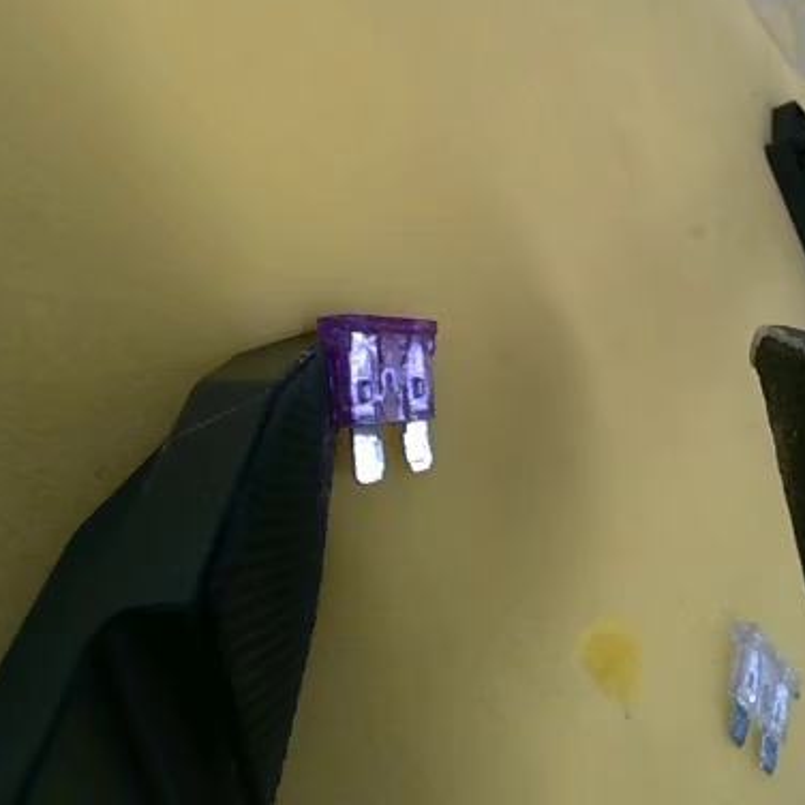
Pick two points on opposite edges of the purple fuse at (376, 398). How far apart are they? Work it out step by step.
Actual size ≈ 1.9 cm
Opposite edges: (376, 315), (376, 480)
Size in the image = 480 − 315 = 165 px
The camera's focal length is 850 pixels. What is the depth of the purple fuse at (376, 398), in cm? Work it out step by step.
Distance = focal length × actual size / size in the image = 850 × 1.9 / 165 = 9.8 cm
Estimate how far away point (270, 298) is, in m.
0.095
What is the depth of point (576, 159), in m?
0.155
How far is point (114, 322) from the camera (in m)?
0.081
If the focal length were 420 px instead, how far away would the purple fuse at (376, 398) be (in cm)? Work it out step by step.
Distance = focal length × actual size / size in the image = 420 × 1.9 / 165 = 4.8 cm
